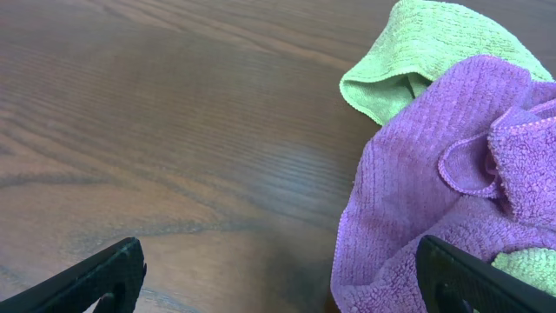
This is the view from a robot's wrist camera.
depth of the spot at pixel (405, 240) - 7.3 inches.
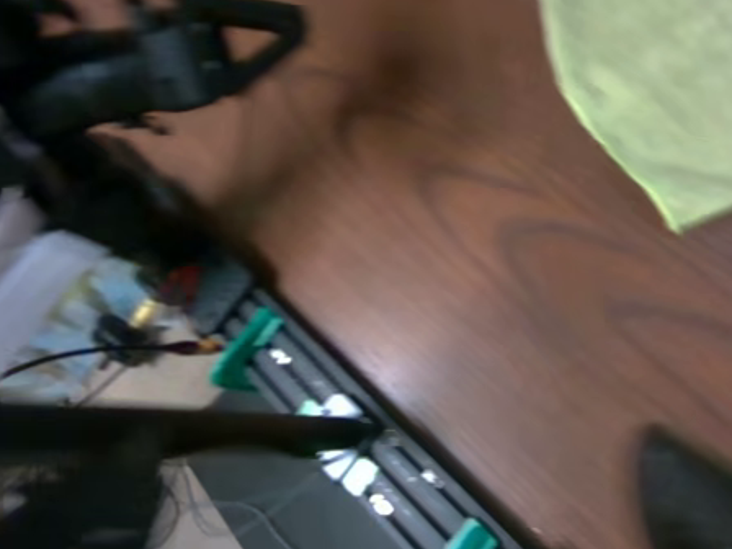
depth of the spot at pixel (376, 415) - 15.6 inches.
